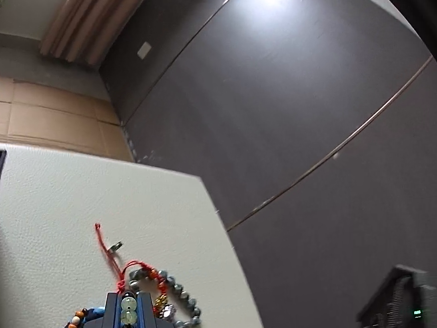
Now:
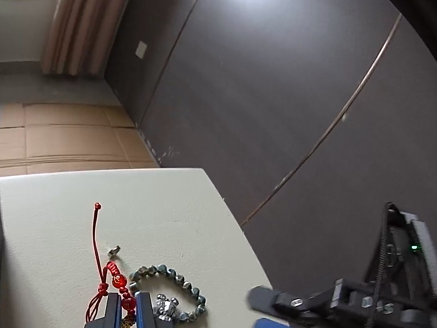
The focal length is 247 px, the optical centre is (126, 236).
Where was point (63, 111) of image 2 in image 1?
[52, 95]
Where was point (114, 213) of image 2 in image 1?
[115, 206]
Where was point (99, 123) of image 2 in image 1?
[85, 114]
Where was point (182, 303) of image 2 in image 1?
[179, 311]
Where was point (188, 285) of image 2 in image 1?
[185, 295]
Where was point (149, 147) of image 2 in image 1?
[131, 147]
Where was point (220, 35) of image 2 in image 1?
[230, 53]
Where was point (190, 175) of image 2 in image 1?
[188, 181]
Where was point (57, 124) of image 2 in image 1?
[44, 107]
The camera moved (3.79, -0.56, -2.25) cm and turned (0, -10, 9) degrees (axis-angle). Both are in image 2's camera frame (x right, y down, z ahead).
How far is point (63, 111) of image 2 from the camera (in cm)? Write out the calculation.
In image 1: (52, 95)
Lens distortion: too large to triangulate
Estimated depth ≈ 109.3 cm
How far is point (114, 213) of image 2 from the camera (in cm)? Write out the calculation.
In image 1: (115, 206)
Lens distortion: small
With the camera's turn undone = (115, 206) rotated by (0, 10, -9) degrees = (154, 205)
Disparity in x = 154 - 114 = 40 px
Pixels from centre = 154 - 126 = 28 px
Depth = (focal length * move right - pixels from centre * move ahead) / disparity = (247 * 3.79 - 28 * (-2.25)) / 40 = (936.13 - (-63)) / 40 = 999.13 / 40 = 25.0 cm
